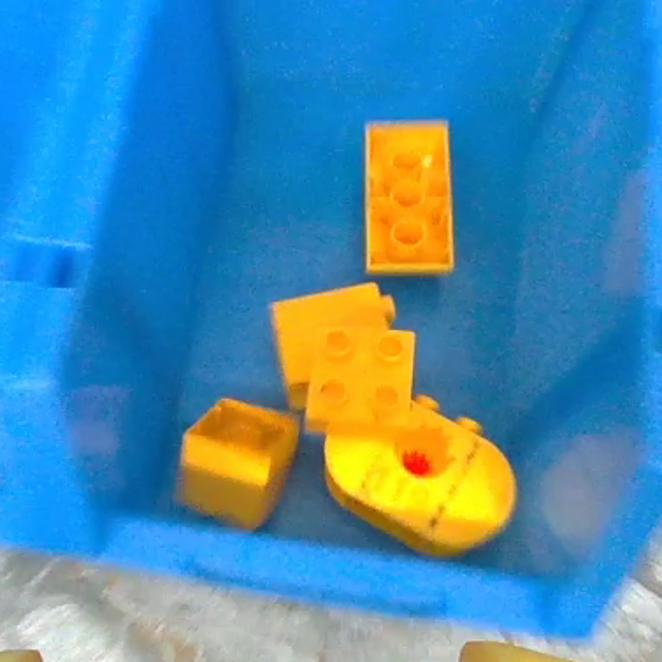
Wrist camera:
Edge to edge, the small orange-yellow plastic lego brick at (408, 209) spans 3.2 centimetres.
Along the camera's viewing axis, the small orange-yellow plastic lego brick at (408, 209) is 26.2 centimetres out.
